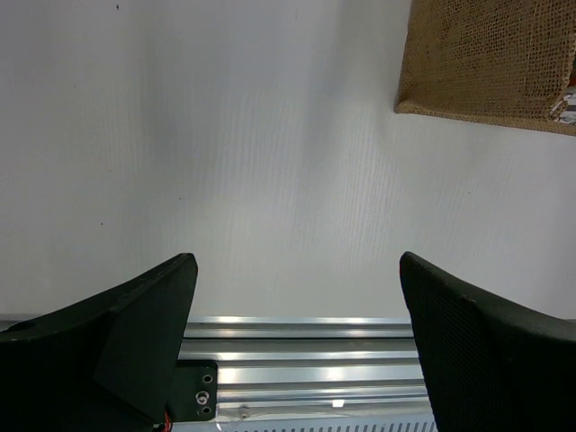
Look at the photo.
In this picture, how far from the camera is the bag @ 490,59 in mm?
Around 202 millimetres
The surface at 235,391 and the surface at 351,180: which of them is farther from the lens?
The surface at 235,391
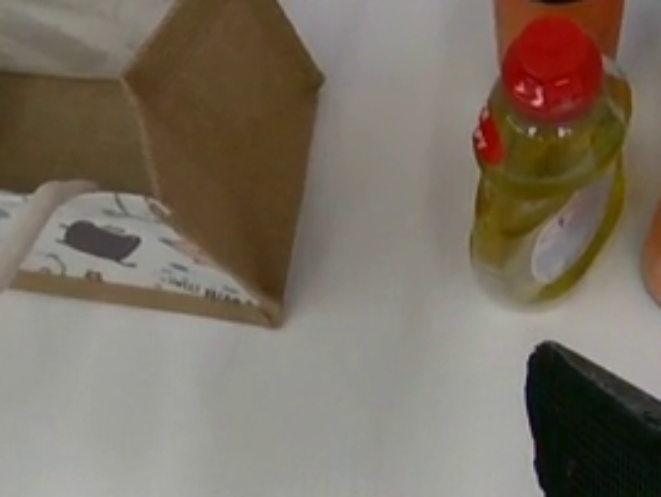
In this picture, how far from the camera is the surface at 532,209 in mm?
Around 338 millimetres
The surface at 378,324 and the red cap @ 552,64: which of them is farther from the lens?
The surface at 378,324
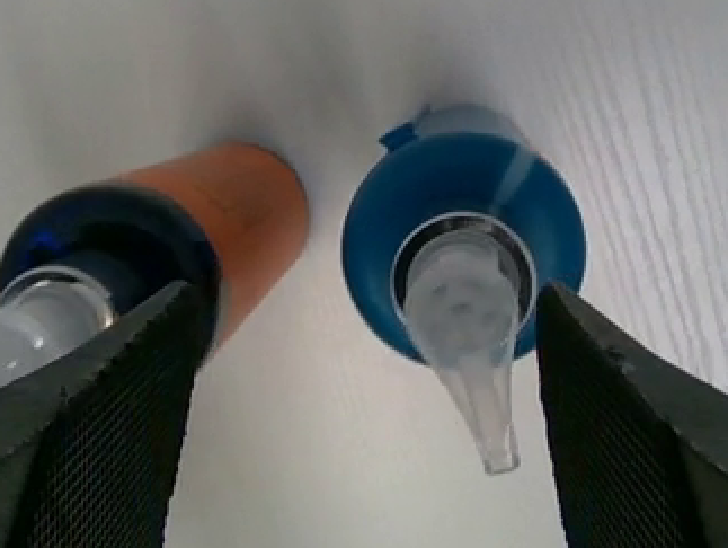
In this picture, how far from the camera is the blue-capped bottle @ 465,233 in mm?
Around 161 millimetres
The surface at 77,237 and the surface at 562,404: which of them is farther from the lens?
The surface at 77,237
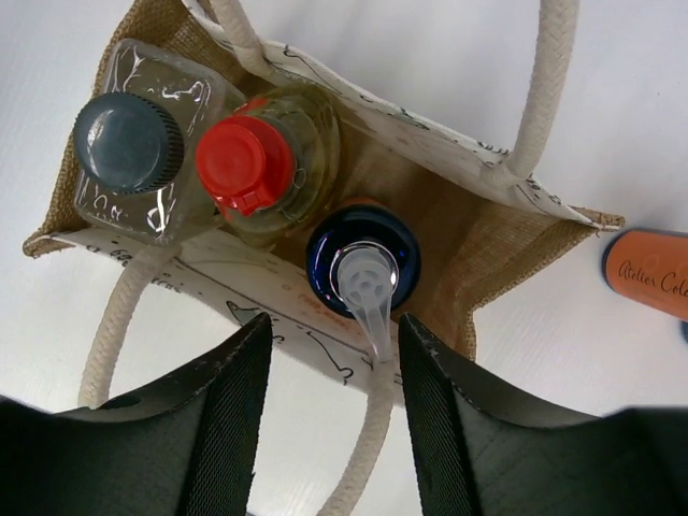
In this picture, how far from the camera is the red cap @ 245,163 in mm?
Around 122 millimetres
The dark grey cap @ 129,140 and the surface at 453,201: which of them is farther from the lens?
The surface at 453,201
